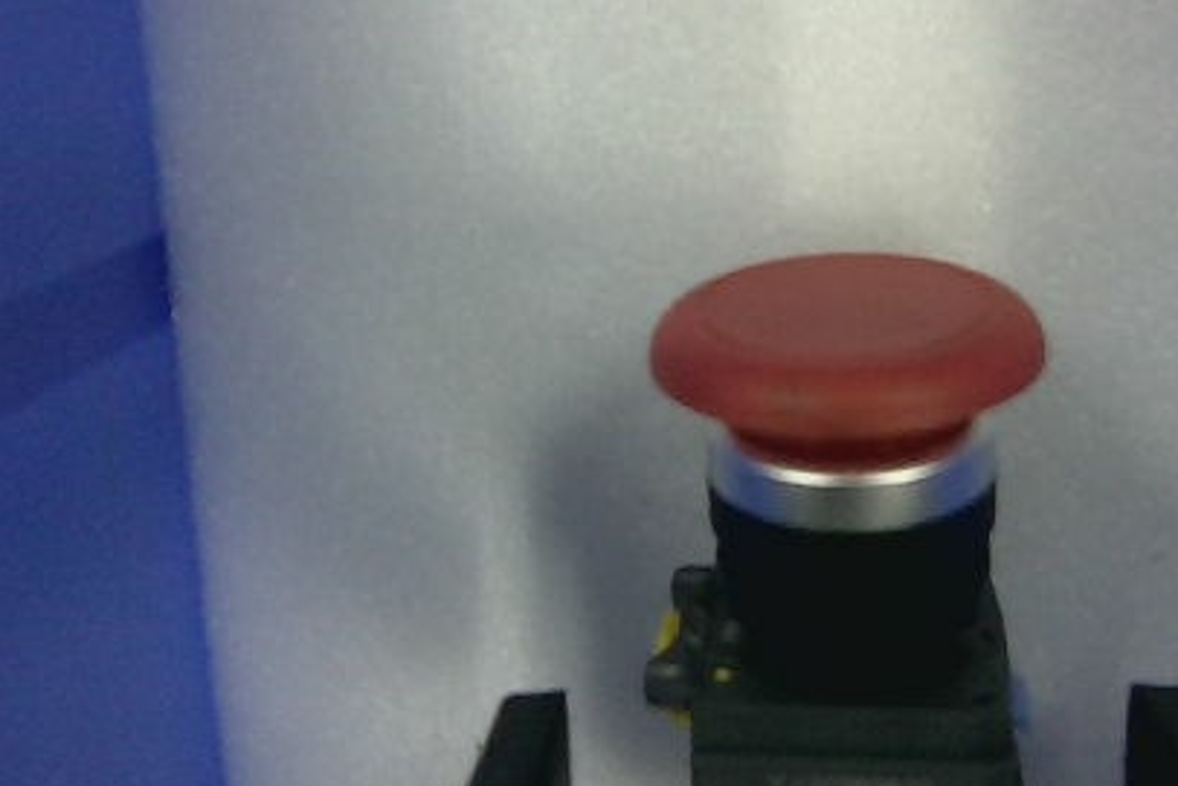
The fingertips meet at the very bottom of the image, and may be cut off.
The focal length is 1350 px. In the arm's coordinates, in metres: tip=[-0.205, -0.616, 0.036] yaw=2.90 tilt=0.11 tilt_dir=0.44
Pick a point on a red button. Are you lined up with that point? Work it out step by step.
Red button: at (834, 363)
Spot straight below the gripper: (845, 755)
Offset right in the picture ≈ 0.000 m
Offset up in the picture ≈ 0.054 m
Picture right, in the arm's axes = (cos(yaw), sin(yaw)) = (cos(2.90), sin(2.90)) = (-0.971, 0.239)
Picture up, in the arm's axes = (-sin(yaw), cos(yaw)) = (-0.239, -0.971)
Move = offset right × picture right + offset up × picture up = 0.000 × (-0.971, 0.239) + 0.054 × (-0.239, -0.971) = (-0.013, -0.052) m
Goal = tip + move = (-0.205, -0.616) + (-0.013, -0.052) = (-0.218, -0.668) m
Distance to move = √((-0.013)² + (-0.052)²) = 0.054 m
Lined up (within 0.02 m)? 0.054 ≥ 0.02, so no
